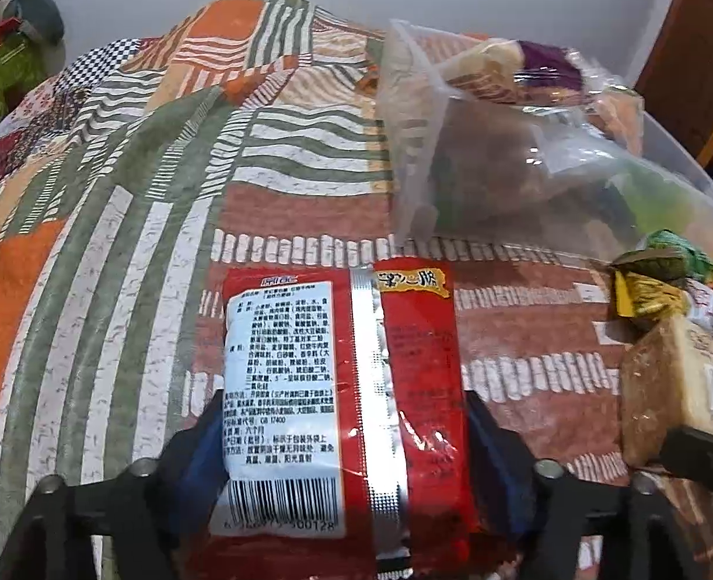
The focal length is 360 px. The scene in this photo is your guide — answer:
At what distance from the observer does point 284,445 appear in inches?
3.32

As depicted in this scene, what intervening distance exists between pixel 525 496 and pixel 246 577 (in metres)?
0.075

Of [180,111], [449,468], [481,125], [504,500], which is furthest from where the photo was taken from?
[180,111]

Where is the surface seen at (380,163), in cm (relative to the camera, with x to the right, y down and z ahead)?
(1.5, -7.7, 20.9)

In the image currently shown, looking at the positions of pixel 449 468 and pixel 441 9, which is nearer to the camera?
pixel 449 468

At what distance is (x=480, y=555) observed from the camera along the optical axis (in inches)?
3.07

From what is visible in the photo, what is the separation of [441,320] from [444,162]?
6.0cm

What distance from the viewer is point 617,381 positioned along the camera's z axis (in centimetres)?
12.4

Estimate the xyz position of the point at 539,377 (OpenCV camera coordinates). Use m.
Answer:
(0.071, 0.033, 0.123)

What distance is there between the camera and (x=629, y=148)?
0.186 metres

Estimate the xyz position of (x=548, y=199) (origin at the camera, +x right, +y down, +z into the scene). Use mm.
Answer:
(88, -42, 144)

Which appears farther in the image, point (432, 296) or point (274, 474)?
point (432, 296)

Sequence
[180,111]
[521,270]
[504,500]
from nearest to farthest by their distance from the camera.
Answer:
1. [504,500]
2. [521,270]
3. [180,111]

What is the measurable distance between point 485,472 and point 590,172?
5.14 inches

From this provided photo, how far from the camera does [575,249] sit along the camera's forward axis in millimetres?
173

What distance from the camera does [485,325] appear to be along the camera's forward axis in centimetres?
13.7

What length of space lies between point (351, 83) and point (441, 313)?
390mm

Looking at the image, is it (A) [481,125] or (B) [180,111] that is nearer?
(A) [481,125]

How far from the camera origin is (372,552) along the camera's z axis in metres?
0.074

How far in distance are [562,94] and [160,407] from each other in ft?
0.563

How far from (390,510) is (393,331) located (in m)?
0.052

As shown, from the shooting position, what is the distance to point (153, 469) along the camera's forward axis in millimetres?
67

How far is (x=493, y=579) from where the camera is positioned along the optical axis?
8.3 cm
